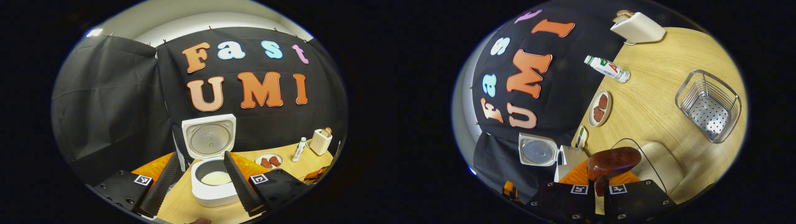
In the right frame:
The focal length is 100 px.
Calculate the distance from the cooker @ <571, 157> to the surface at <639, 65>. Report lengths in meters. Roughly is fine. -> Roughly 0.52 m.
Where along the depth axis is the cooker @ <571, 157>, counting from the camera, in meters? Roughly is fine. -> Maybe 0.38 m.
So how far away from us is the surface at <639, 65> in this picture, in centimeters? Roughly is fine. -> Close to 34 cm.
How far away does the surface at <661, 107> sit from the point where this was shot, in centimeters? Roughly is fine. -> 23 cm or so.
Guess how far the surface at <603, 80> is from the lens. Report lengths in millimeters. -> It's roughly 623 mm from the lens.
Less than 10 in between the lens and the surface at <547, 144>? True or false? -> false
